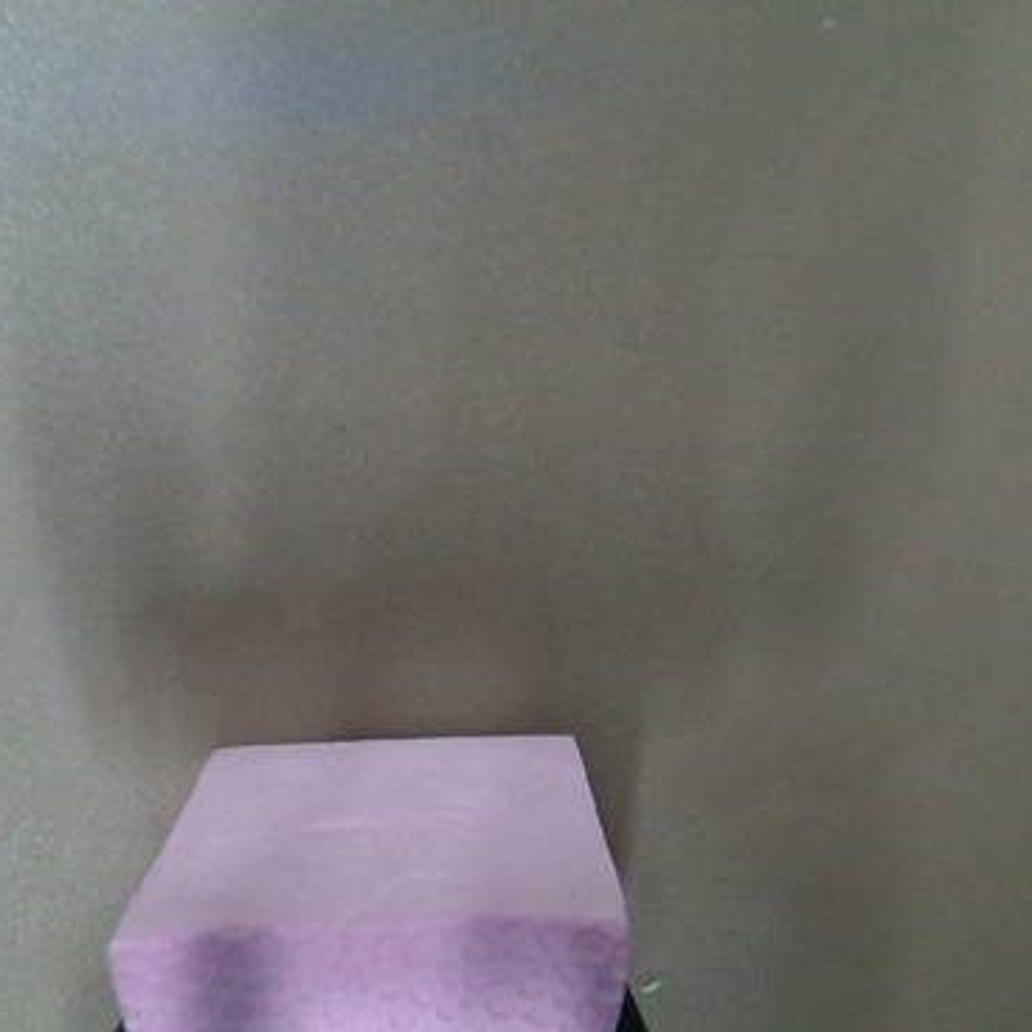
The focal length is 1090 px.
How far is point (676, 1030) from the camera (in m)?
0.204
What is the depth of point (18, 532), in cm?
16.7
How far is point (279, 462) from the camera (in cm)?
17.0
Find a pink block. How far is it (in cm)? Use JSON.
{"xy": [366, 951], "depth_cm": 11.8}
